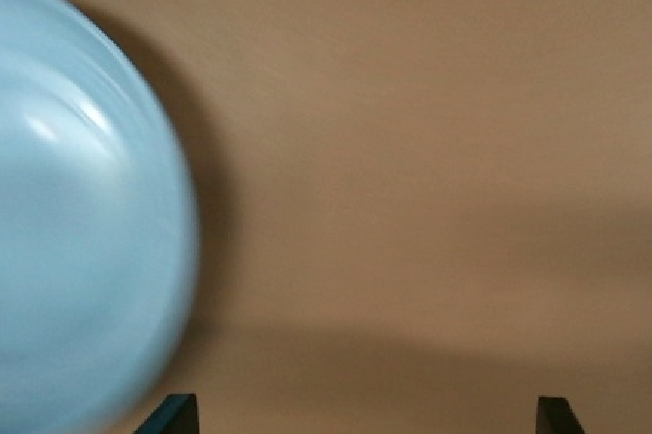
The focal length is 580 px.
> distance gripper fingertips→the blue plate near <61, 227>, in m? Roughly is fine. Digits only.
0.17
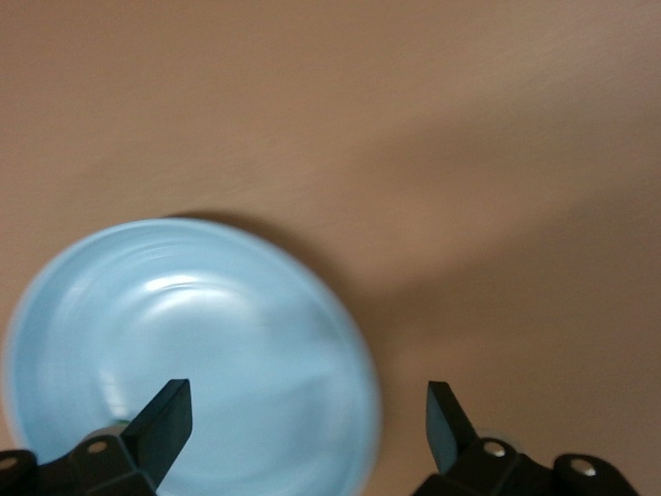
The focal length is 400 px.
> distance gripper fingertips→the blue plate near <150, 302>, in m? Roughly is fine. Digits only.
0.11
